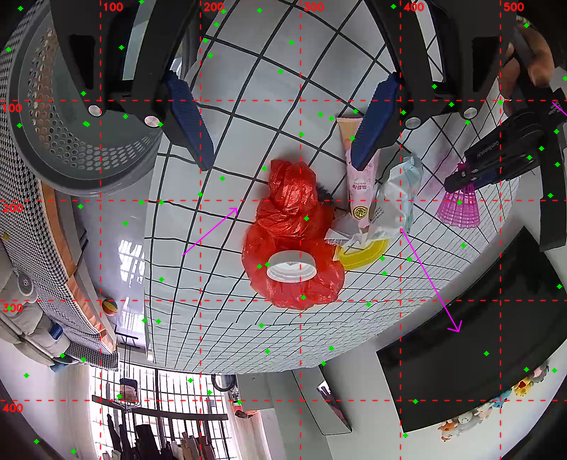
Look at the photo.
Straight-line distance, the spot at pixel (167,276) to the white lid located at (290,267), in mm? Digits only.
176
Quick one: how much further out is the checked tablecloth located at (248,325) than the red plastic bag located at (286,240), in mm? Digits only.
211
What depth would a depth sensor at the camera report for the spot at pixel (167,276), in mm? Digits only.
244
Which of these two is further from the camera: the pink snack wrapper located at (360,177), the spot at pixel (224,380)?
spot at pixel (224,380)
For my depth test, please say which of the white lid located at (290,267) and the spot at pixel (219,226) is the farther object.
spot at pixel (219,226)
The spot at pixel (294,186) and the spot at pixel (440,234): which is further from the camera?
spot at pixel (440,234)
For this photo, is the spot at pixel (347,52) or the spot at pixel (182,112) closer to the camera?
spot at pixel (182,112)
